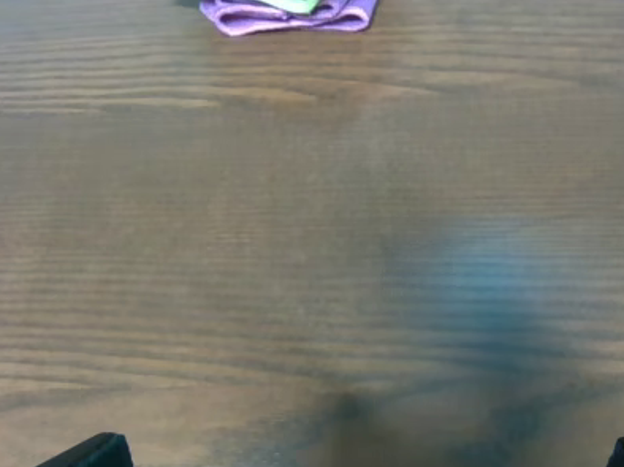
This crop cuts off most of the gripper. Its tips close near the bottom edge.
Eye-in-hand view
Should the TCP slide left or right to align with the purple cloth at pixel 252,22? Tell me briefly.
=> I'd say left.
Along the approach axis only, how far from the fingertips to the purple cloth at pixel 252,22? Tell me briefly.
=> 12.3 inches forward.
